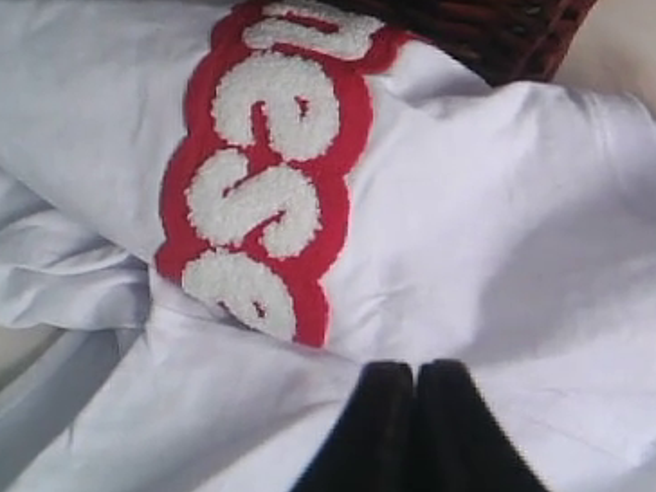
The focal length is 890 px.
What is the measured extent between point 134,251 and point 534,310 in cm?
14.7

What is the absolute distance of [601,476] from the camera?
337 millimetres

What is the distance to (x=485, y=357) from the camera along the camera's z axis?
0.33 meters

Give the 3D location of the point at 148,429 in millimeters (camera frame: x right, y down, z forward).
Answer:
(-61, 63, 322)

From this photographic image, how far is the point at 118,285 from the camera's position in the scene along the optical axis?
329mm

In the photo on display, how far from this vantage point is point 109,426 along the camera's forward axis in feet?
1.06

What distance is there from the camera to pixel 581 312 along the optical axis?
12.69 inches

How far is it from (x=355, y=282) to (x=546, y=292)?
7.3 cm

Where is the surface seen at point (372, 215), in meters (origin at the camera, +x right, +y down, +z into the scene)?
(0.016, -0.011, 0.315)

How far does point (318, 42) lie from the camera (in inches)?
12.40

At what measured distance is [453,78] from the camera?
32.9cm

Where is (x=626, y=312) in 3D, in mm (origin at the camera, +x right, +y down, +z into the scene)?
(109, 25, 319)

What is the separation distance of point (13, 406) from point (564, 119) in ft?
0.75

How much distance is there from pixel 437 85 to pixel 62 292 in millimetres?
153

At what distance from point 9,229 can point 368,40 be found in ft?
0.49

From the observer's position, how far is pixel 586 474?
1.095ft

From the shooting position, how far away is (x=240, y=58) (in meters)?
0.31

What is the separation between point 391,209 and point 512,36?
0.315ft
